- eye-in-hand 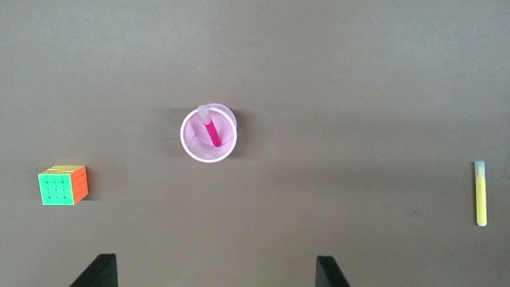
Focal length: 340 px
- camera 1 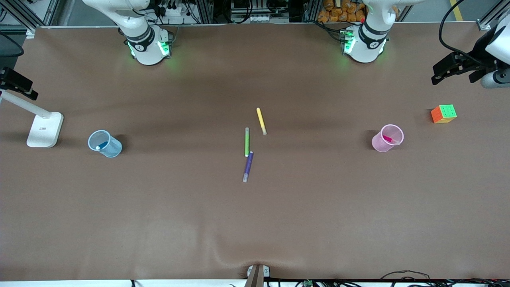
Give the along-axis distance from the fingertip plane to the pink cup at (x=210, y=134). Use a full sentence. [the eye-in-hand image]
The along-axis distance from the fingertips to the pink cup at (x=210, y=134) works out to 411 millimeters.
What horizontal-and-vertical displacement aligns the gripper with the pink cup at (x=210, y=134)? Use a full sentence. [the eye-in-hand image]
To center the pink cup at (x=210, y=134) on the tool axis, the gripper moves 36 millimeters left and 53 millimeters up.
